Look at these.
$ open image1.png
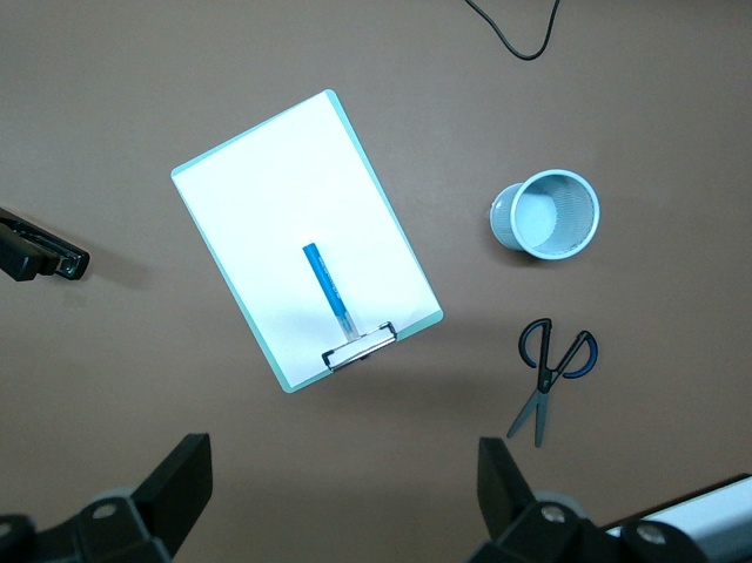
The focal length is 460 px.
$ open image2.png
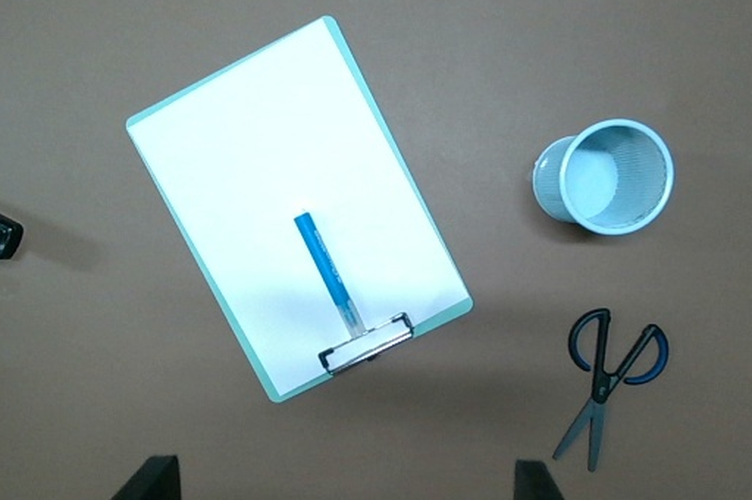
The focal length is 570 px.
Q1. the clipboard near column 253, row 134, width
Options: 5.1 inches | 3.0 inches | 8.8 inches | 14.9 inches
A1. 8.8 inches

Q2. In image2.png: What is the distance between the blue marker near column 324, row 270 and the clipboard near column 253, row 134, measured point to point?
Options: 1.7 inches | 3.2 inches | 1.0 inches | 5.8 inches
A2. 5.8 inches

